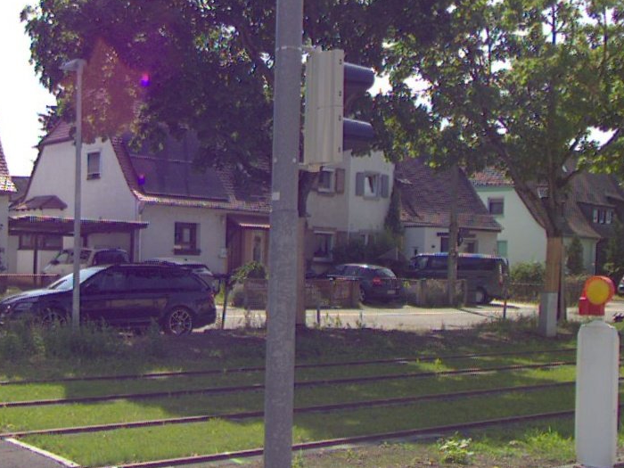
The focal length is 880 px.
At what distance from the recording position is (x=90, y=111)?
20767 mm

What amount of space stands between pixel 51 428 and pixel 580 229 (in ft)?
171

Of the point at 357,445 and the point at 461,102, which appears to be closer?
the point at 357,445

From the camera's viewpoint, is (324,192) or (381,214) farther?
(381,214)

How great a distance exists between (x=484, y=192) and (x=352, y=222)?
1669 centimetres

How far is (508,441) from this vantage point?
8.34 meters

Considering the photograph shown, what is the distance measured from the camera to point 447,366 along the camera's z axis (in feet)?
47.0

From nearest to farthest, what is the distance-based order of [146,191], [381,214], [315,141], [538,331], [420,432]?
1. [315,141]
2. [420,432]
3. [538,331]
4. [146,191]
5. [381,214]

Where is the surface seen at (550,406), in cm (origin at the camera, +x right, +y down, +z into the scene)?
(270, 194, 1086)

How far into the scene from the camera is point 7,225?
3225 cm

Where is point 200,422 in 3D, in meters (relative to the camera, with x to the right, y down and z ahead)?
(-1.08, 1.77, 8.42)

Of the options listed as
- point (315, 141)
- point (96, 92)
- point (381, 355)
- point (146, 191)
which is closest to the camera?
point (315, 141)

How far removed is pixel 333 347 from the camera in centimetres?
1610

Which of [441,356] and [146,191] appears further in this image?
[146,191]

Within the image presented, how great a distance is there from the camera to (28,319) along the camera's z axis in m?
12.8

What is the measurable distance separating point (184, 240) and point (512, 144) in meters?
13.8

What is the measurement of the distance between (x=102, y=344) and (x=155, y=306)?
10.9 ft

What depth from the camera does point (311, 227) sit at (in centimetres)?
4008

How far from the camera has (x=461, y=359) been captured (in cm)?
1560

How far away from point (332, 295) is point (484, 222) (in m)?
18.2

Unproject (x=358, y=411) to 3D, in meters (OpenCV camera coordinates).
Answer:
(0.48, 1.87, 9.79)

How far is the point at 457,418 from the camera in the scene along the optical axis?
31.7 ft

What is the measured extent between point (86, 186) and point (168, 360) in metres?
22.5
